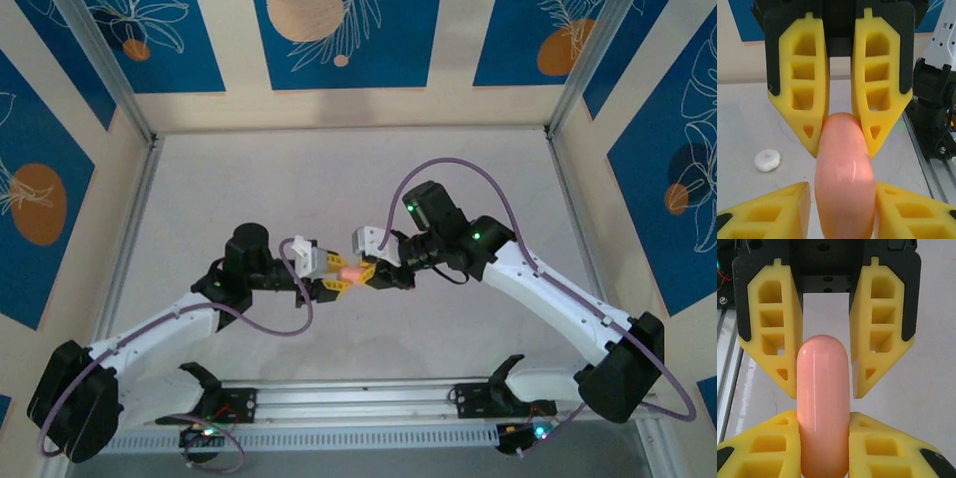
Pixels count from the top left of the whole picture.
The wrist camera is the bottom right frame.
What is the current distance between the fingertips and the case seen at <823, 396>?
Estimated at 2.4 cm.
